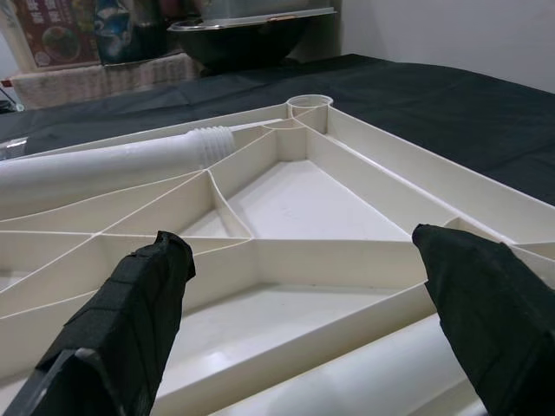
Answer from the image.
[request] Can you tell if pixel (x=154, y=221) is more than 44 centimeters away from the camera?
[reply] nope
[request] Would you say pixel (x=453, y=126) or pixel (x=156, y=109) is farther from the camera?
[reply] pixel (x=156, y=109)
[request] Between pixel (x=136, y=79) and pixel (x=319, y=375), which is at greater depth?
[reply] pixel (x=136, y=79)
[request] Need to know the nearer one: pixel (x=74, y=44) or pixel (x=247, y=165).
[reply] pixel (x=247, y=165)
